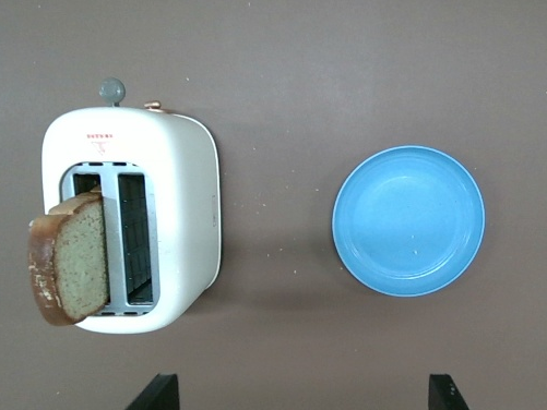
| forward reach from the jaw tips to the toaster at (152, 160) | 23.8 cm |
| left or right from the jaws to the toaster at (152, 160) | left |
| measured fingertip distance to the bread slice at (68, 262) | 28.1 cm |
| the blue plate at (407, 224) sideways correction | right 11.0 cm |
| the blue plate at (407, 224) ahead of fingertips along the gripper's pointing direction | 40.5 cm |
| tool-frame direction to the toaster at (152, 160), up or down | up |
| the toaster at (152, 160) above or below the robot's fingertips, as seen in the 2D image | above |
